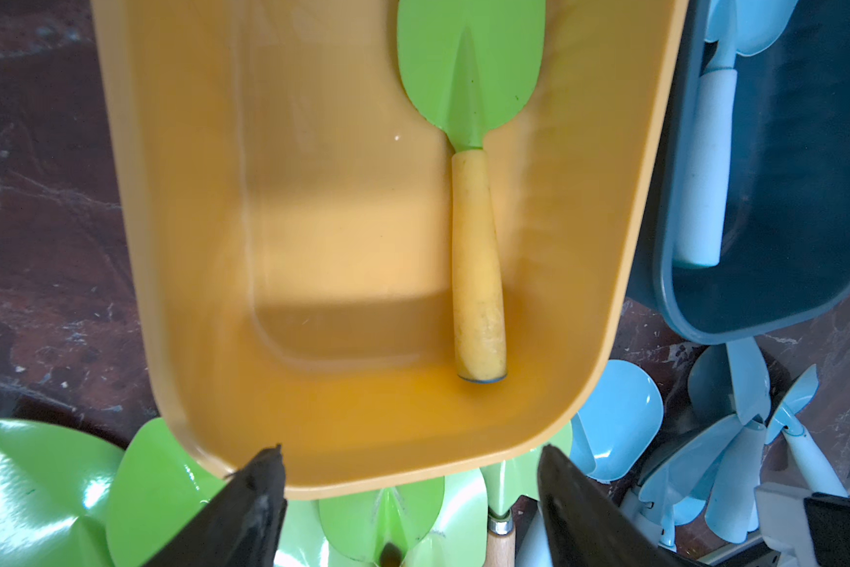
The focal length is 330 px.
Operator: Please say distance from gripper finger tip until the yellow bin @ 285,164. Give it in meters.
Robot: 0.121 meters
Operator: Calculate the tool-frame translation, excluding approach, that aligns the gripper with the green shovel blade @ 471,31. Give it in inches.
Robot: 1.1 inches to the right, 4.5 inches up
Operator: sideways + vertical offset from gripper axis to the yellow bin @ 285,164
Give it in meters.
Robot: 0.054 meters to the left, 0.065 meters up
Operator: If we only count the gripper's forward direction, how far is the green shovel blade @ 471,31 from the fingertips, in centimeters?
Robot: 11.4 centimeters
